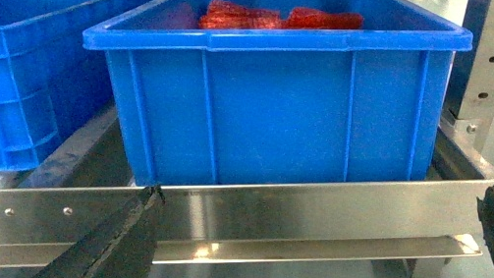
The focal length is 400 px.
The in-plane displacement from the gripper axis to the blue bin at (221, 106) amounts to 7.0 cm to the left and 11.2 cm down.
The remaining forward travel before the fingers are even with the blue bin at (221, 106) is 24.0 cm.
